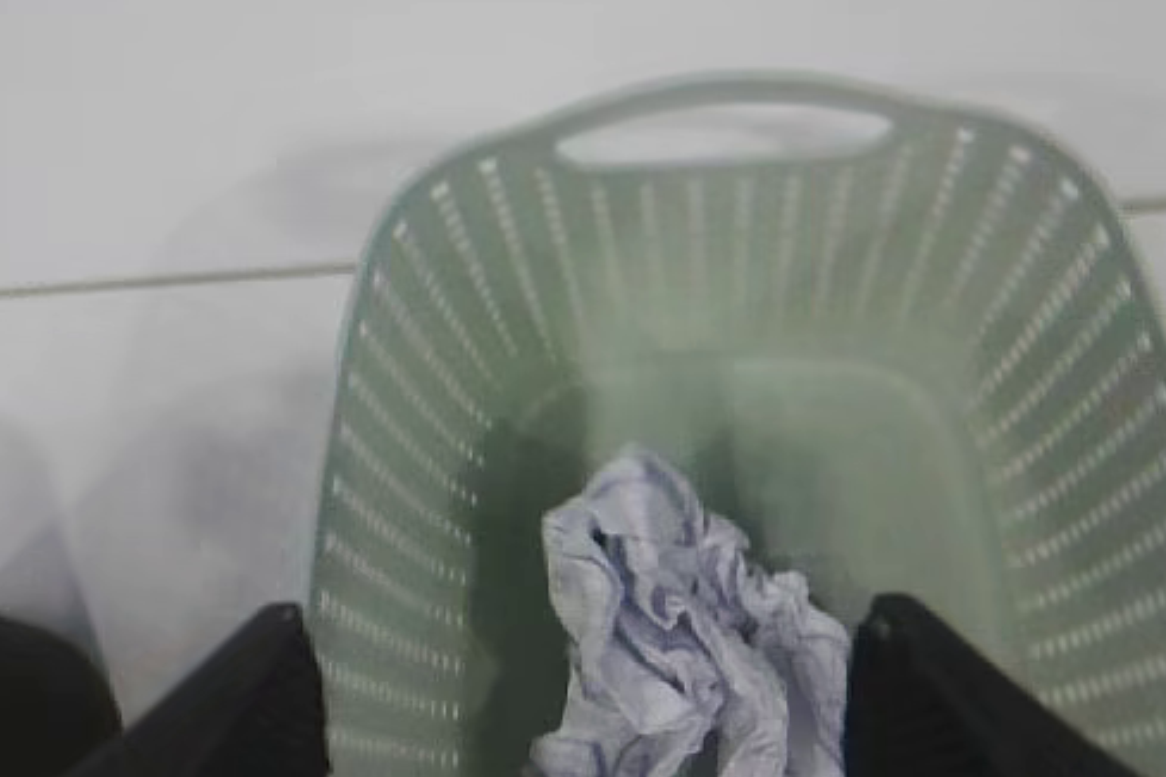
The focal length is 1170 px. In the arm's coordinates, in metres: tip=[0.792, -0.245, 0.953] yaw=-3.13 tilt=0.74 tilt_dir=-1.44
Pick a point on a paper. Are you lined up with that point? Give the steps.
Paper: at (683, 675)
Going straight down, the gripper lands at: (634, 694)
Offset right in the picture: about 0.010 m
Offset up in the picture: about 0.004 m
Picture right, in the arm's axes = (cos(yaw), sin(yaw)) = (cos(-3.13), sin(-3.13)) = (-1.000, -0.012)
Picture up, in the arm's axes = (-sin(yaw), cos(yaw)) = (0.012, -1.000)
Move = offset right * picture right + offset up * picture up = 0.010 * (-1.000, -0.012) + 0.004 * (0.012, -1.000) = (-0.010, -0.004) m
Target = tip + move = (0.792, -0.245) + (-0.010, -0.004) = (0.782, -0.249) m
Length of the move = sqrt((-0.010)^2 + (-0.004)^2) = 0.011 m
Lined up (within 0.02 m)? 0.011 < 0.02, so yes
